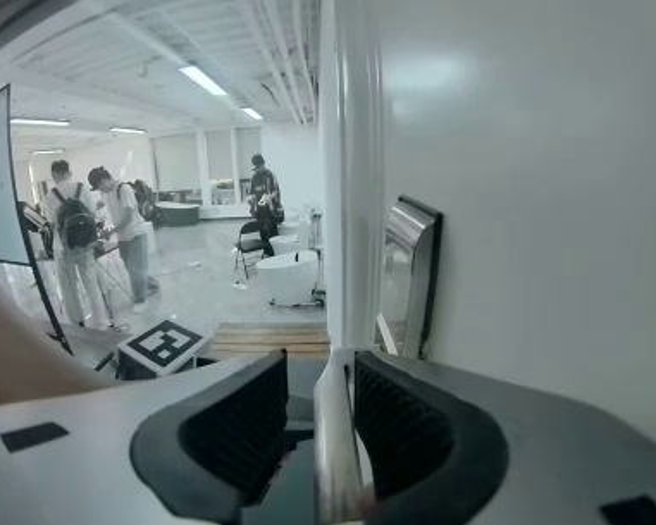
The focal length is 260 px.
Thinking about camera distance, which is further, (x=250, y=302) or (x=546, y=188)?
(x=250, y=302)

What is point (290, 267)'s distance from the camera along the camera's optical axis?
2627 mm

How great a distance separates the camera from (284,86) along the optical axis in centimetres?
283.2

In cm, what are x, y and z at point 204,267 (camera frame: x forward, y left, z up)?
(371.2, 187.0, -10.8)

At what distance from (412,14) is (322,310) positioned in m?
2.681

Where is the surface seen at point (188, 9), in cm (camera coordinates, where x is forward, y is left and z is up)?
(130.7, 109.1, 194.7)

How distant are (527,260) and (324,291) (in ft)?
9.478

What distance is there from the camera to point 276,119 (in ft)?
13.739

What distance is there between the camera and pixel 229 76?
2753mm

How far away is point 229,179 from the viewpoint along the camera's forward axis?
4.253 meters

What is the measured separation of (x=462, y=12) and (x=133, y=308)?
340.1 centimetres

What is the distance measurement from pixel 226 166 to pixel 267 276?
2.623m

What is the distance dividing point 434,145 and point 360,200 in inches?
6.58

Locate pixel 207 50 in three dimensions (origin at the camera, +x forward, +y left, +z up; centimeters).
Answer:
(190.6, 118.8, 205.9)

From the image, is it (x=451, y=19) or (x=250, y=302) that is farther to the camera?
(x=250, y=302)

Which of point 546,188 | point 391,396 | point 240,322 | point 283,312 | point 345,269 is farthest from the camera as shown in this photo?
point 283,312

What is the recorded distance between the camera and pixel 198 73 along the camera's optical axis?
2.074 metres

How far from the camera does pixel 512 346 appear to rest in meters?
0.081

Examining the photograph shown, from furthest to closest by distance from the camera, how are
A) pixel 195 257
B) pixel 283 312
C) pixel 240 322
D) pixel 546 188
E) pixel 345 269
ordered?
pixel 195 257 → pixel 283 312 → pixel 240 322 → pixel 345 269 → pixel 546 188

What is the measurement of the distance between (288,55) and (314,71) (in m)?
0.594

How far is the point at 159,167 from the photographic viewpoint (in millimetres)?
3803

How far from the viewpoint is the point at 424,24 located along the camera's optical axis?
10.9 centimetres
